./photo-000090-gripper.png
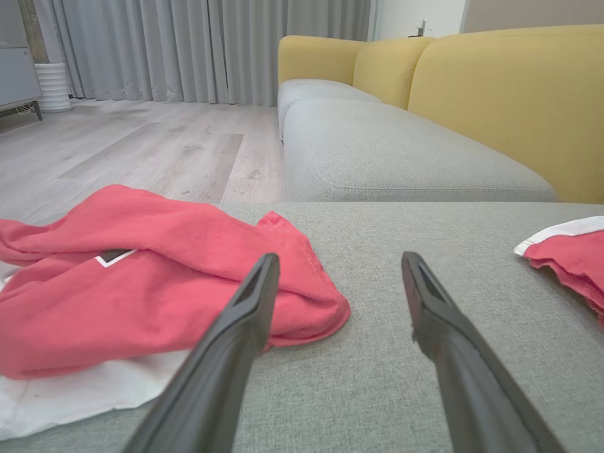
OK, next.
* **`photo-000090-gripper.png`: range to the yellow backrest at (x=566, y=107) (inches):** 25.0
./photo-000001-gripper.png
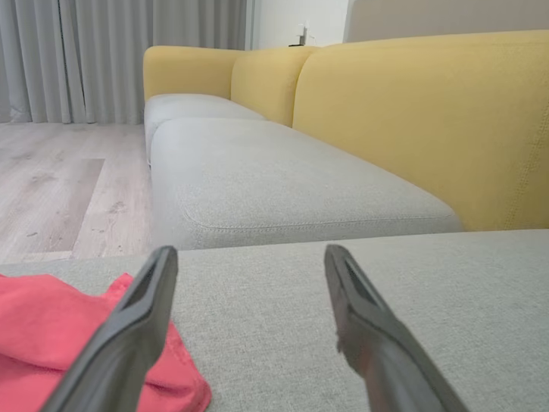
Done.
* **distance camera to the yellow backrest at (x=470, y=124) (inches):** 31.1
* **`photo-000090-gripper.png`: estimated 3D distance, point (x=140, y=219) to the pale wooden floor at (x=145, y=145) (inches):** 77.5
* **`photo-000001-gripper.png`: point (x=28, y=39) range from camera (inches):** 115.9
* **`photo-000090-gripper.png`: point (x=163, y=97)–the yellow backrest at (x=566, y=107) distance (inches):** 140.5
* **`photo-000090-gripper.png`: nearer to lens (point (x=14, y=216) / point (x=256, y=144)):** point (x=14, y=216)
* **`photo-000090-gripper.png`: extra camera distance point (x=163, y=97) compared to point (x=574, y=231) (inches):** 123.5
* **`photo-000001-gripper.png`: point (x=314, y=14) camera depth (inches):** 84.9
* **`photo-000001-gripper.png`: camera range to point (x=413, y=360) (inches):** 2.7
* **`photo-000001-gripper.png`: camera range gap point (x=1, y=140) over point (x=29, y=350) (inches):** 88.5
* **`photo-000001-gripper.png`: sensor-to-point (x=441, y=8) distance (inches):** 51.0
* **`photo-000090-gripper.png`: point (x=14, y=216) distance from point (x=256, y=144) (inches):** 49.0
